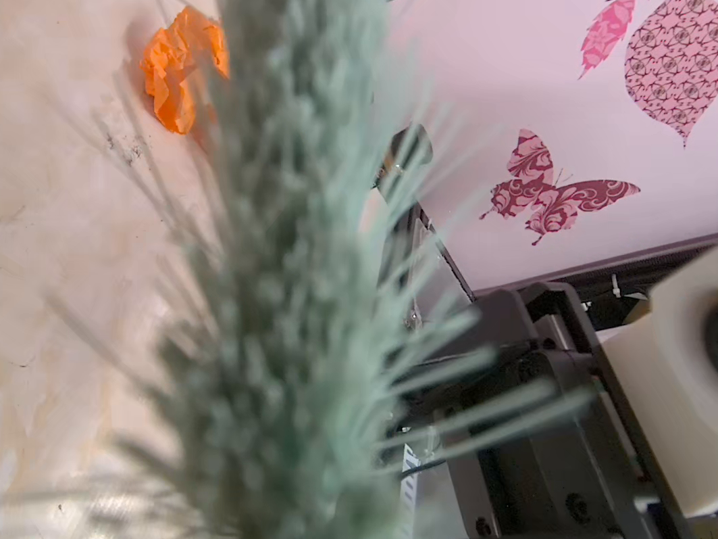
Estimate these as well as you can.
Depth to the spot at (569, 356), please. I need it in inches.
6.4 inches
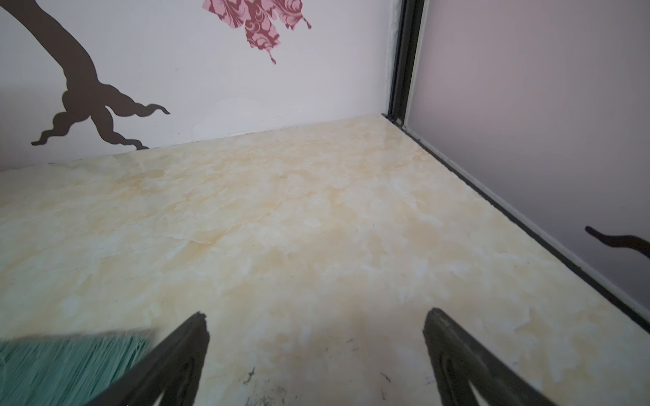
Depth to the spot at (150, 80), please. I need it in inches.
17.0 inches
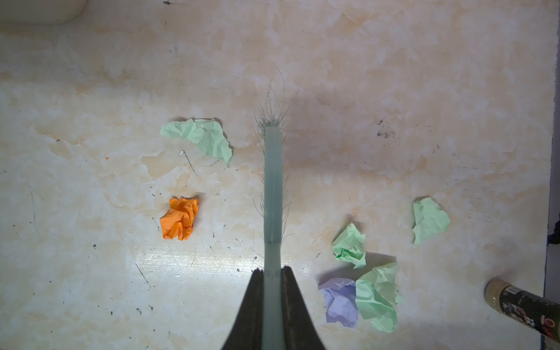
Depth to the spot at (369, 302), please. I need it in inches.
8.9 inches
